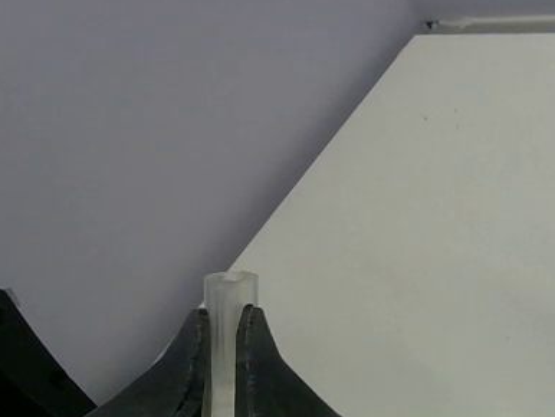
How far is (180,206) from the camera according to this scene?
2.337ft

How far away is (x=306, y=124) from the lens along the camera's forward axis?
76.5 centimetres

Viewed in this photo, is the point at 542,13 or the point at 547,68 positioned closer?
the point at 547,68

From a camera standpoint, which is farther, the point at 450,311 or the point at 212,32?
the point at 212,32

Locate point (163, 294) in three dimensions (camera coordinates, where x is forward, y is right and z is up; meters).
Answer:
(0.736, -0.150, -0.113)

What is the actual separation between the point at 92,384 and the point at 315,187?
388 mm

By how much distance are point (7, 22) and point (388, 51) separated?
479 millimetres

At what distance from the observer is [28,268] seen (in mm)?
642

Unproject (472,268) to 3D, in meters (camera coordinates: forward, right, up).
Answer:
(0.503, 0.170, -0.053)

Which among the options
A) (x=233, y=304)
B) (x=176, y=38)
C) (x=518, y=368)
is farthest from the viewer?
(x=176, y=38)

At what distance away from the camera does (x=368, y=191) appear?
2.146ft

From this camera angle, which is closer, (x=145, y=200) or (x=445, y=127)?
(x=445, y=127)

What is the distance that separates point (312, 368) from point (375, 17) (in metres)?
0.473

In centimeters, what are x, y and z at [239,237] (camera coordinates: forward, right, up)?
(76.5, -5.2, -4.0)

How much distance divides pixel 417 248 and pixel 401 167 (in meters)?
0.122

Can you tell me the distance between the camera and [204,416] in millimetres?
82

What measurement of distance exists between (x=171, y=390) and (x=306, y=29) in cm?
68.9

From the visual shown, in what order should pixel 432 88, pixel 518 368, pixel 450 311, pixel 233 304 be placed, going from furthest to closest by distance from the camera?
1. pixel 432 88
2. pixel 450 311
3. pixel 518 368
4. pixel 233 304

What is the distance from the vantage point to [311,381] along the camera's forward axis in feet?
1.749

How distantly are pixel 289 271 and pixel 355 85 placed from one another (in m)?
0.286

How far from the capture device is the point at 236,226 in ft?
2.487

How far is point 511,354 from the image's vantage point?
43.0 cm

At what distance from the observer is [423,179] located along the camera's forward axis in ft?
2.008
